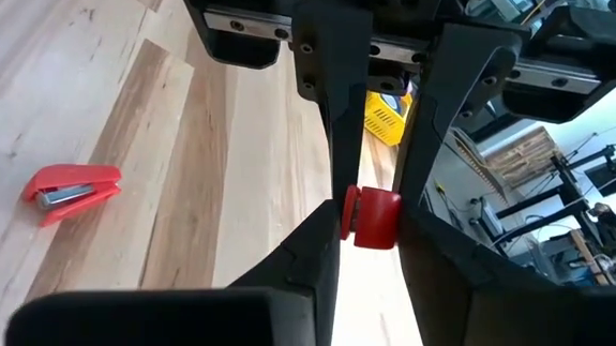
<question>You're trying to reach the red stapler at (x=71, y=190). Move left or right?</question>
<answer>Should be left.</answer>
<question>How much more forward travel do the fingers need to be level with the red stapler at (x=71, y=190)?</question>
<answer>Approx. 2.3in.</answer>
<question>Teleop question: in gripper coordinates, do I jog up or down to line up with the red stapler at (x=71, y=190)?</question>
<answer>The gripper should go down.</answer>
